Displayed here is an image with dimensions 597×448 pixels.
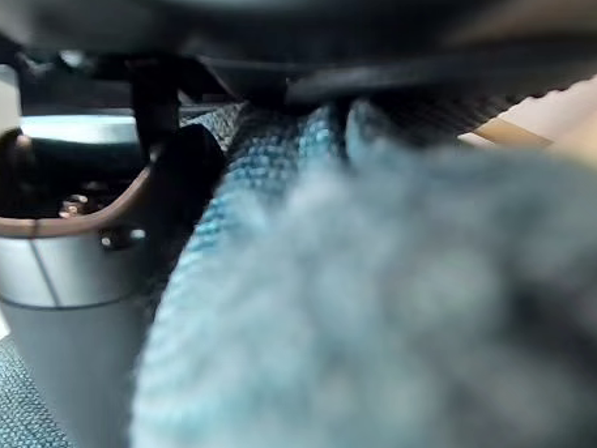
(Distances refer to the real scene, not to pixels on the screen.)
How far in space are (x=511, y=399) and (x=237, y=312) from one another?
0.108 feet

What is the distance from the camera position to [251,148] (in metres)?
0.058

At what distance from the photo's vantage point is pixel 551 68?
0.048m

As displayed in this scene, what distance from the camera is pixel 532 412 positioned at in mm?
41

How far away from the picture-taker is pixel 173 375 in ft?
0.159

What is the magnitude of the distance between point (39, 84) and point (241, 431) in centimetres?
4.5

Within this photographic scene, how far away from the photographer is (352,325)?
0.153 ft

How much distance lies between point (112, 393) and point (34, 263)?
0.021 metres

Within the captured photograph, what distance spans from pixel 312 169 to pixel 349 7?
0.068 ft

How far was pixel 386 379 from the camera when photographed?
4.4 centimetres

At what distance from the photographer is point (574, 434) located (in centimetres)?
3.9

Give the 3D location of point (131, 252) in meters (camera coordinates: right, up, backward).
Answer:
(-0.018, -0.003, -0.043)

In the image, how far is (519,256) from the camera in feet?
0.171

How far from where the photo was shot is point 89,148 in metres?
0.047

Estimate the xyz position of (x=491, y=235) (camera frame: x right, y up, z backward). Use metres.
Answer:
(0.027, -0.002, -0.053)

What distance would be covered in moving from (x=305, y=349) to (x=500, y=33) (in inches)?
1.61

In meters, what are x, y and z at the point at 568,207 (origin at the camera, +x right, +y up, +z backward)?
(0.042, 0.003, -0.060)
